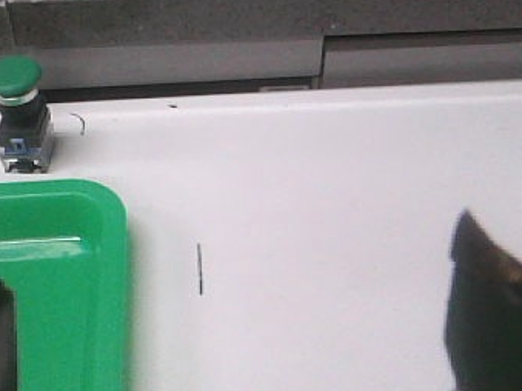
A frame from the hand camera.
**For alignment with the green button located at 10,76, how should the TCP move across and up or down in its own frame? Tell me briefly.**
It's 135mm to the left and 89mm down.

